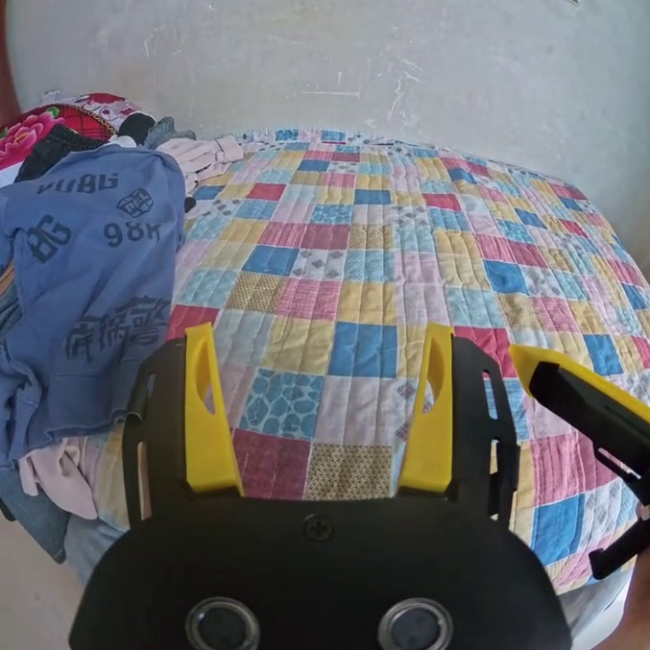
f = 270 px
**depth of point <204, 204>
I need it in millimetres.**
487

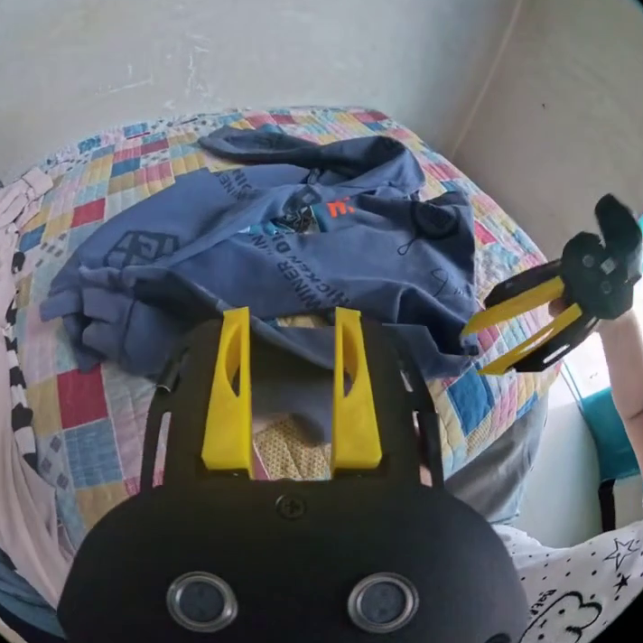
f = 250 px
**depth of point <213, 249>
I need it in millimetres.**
275

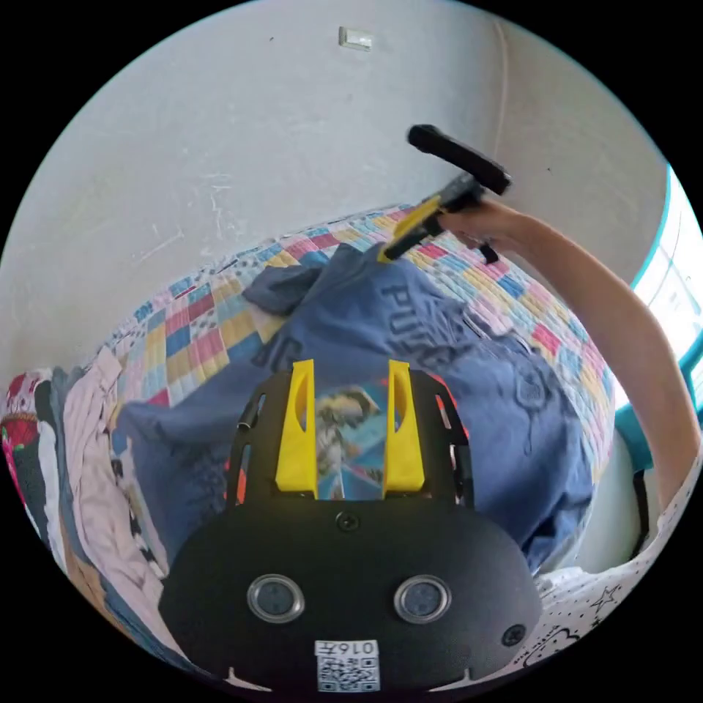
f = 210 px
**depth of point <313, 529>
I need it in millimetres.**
43

